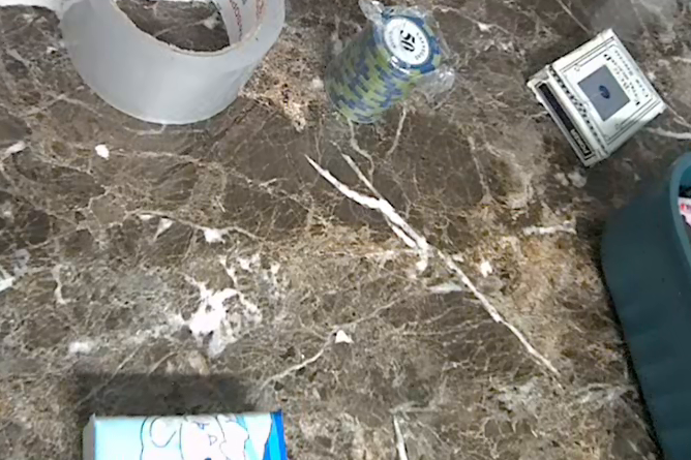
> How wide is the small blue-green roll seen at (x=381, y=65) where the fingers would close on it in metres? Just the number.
0.037
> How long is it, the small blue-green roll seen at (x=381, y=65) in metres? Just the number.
0.063
